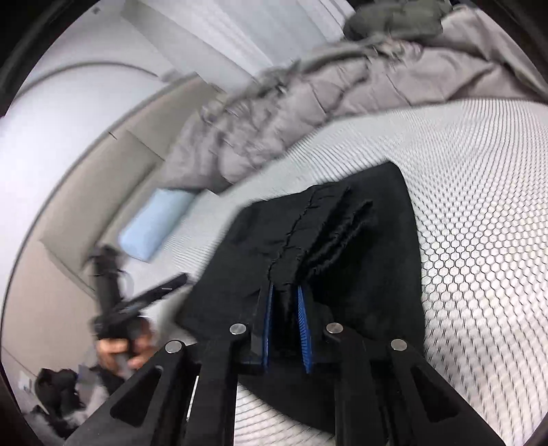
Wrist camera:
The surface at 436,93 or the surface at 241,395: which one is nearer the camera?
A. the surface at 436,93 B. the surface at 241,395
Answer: B. the surface at 241,395
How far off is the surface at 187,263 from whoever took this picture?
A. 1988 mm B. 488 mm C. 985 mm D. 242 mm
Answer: B. 488 mm
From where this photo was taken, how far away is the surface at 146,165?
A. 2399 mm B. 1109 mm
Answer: B. 1109 mm
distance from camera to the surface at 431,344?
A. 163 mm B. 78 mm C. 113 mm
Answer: C. 113 mm
